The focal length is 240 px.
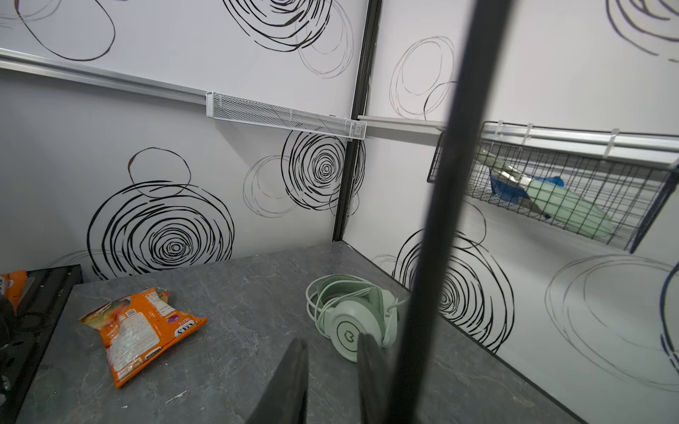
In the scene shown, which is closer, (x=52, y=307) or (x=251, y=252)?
(x=52, y=307)

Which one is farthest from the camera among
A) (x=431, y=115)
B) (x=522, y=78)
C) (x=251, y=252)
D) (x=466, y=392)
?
(x=251, y=252)

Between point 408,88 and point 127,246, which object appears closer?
point 127,246

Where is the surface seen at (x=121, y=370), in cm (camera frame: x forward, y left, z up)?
(34.0, 30.2, -21.4)

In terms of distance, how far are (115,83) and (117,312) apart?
1.340ft

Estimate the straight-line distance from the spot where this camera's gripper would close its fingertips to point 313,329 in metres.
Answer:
0.429

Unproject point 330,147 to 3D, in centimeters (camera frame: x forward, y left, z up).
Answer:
(82.9, 0.6, 20.7)

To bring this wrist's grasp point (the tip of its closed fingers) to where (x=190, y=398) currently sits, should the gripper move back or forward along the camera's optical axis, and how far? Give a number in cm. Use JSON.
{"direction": "forward", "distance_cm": 23.9}

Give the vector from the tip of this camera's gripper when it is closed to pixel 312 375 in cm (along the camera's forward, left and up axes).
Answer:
(29.9, 3.1, -20.6)

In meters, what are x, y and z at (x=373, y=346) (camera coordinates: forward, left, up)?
(0.083, -0.015, -0.045)

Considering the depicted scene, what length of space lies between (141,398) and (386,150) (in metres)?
0.765

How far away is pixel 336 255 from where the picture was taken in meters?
0.778

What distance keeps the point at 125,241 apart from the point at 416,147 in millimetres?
790

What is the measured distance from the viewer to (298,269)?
67.4 cm

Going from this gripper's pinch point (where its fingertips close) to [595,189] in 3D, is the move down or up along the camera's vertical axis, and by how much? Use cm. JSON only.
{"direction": "up", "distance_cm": 8.3}

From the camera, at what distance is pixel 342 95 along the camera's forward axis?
2.591 ft

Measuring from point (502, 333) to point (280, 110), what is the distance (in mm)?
724

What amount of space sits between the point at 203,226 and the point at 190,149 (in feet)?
0.650

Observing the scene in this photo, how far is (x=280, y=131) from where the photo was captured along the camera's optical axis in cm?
71.1

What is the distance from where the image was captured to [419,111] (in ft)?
2.187

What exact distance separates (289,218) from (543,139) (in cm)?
67.4

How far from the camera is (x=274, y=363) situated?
1.323 ft

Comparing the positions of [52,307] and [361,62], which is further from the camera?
[361,62]

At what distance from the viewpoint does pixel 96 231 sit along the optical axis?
0.539 metres

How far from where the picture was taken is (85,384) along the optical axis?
329mm

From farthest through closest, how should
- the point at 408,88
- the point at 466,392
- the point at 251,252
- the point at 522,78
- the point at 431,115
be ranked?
the point at 251,252 → the point at 408,88 → the point at 431,115 → the point at 522,78 → the point at 466,392

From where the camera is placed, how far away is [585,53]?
40.1cm
